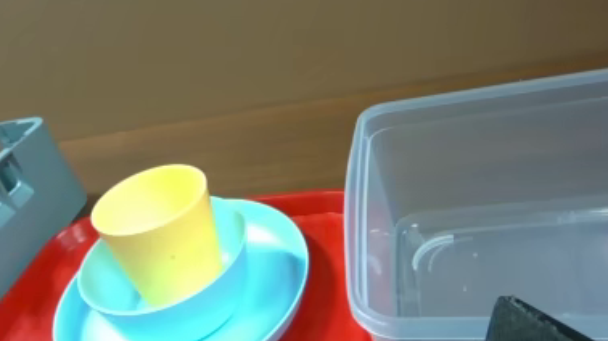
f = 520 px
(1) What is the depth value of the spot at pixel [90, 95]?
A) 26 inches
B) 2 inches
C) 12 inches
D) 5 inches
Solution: A)
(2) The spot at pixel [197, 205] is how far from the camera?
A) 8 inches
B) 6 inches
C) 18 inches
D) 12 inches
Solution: D)
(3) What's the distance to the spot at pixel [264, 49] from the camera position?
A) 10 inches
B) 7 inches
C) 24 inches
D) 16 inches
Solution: C)
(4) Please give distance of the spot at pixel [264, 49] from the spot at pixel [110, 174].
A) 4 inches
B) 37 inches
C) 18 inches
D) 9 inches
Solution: D)
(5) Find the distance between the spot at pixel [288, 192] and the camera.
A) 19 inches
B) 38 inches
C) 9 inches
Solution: A)
